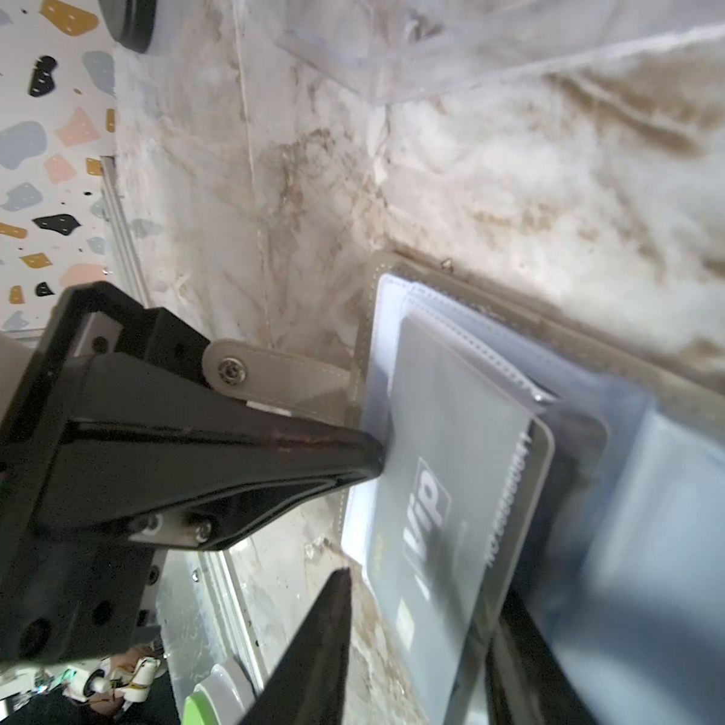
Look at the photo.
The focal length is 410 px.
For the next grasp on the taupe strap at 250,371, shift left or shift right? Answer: Left
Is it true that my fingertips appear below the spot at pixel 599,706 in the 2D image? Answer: No
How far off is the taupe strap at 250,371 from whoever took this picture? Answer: 143 mm
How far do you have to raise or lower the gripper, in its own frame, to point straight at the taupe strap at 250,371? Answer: 21 mm up
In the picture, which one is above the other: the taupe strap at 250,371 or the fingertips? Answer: The taupe strap at 250,371
